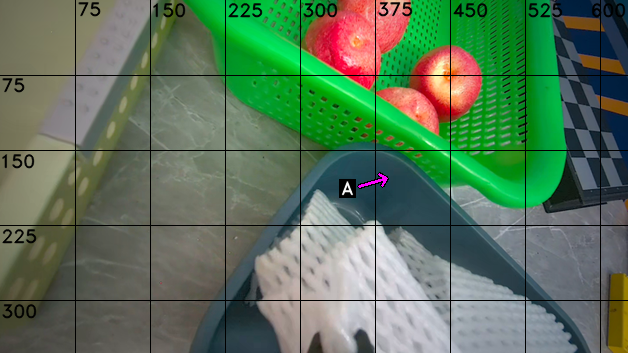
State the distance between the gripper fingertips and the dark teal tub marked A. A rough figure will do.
Approx. 0.11 meters
